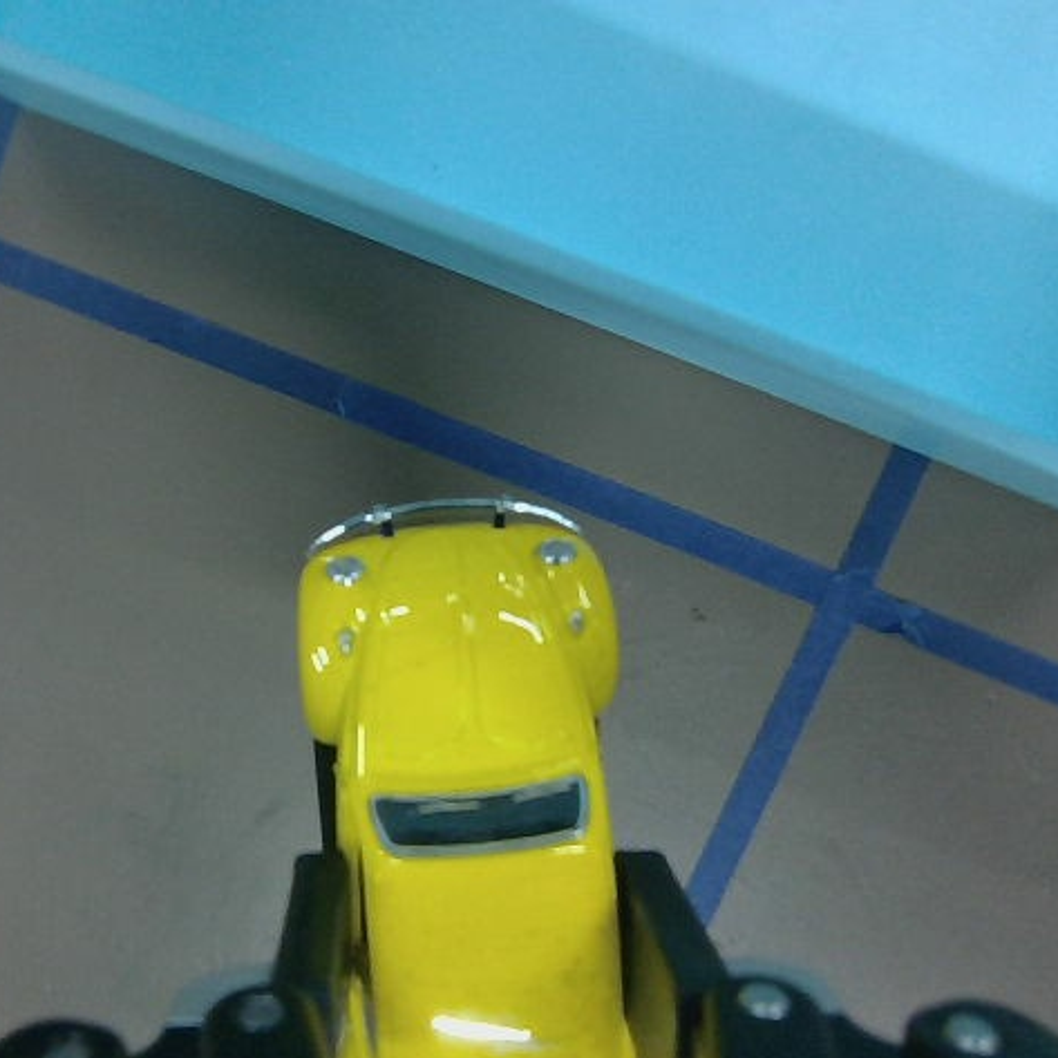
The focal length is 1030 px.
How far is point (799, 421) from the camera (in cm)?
25.8
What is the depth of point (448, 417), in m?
0.259
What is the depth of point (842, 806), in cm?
27.3
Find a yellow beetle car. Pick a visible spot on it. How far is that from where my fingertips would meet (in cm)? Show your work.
Where the fingertips would meet: at (481, 918), depth ≈ 16.0 cm
Yellow beetle car: at (455, 616), depth ≈ 16.3 cm
Ahead = object depth − fingertip depth = 16.3 − 16.0 = 0.3 cm
Right of the fingertips ≈ -0.4 cm
Down from the fingertips ≈ -4.6 cm
Straight-line distance = √(ahead² + right² + down²) = √(0.3² + (-0.4)² + (-4.6)²) = 4.6 cm
